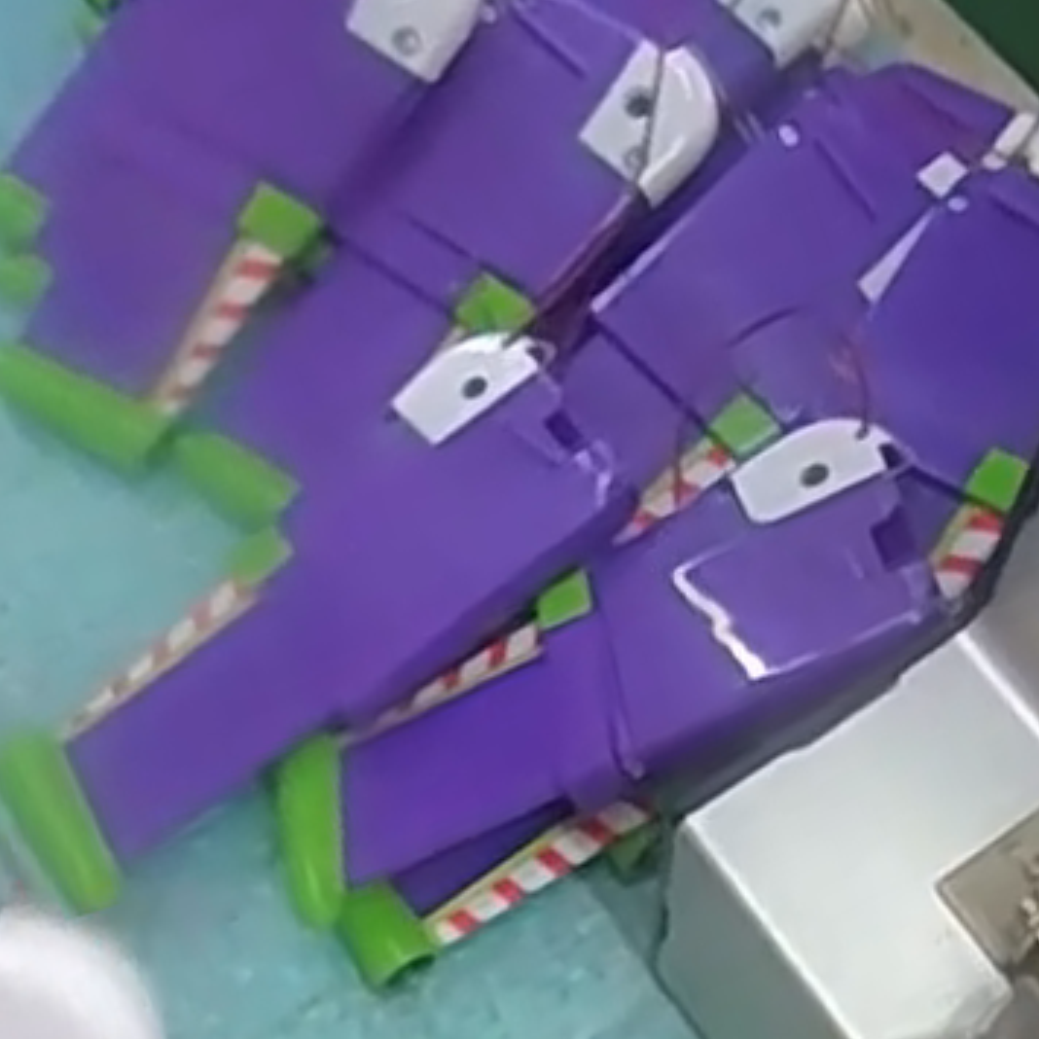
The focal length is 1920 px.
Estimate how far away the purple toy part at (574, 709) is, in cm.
32.1
